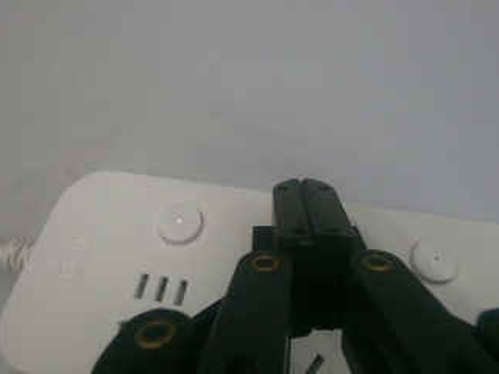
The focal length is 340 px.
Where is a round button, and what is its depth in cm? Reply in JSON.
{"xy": [181, 218], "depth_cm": 11.4}
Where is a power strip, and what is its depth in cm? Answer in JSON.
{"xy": [144, 240], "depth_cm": 11.2}
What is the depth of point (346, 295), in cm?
7.4
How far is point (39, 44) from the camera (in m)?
0.195
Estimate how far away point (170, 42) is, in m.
0.196
